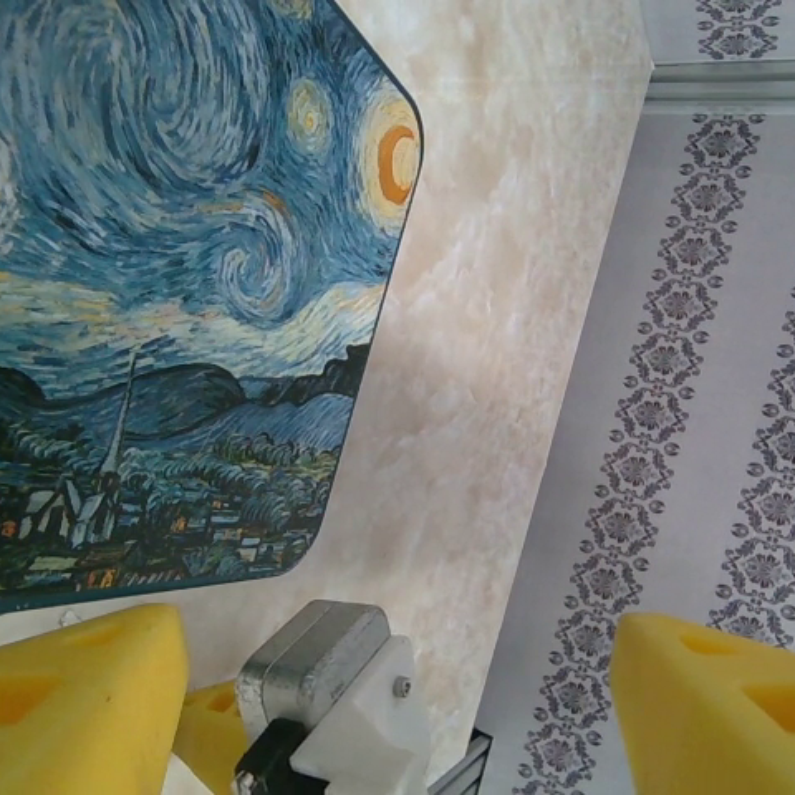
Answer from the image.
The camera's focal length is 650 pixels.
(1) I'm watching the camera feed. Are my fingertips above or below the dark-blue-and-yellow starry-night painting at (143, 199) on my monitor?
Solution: below
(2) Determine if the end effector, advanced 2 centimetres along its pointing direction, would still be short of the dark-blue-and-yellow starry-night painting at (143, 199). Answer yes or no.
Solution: yes
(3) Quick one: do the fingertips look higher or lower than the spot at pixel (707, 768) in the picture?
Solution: higher
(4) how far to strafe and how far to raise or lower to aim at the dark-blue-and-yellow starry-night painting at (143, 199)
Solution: 4.3 centimetres to the left and 5.5 centimetres up
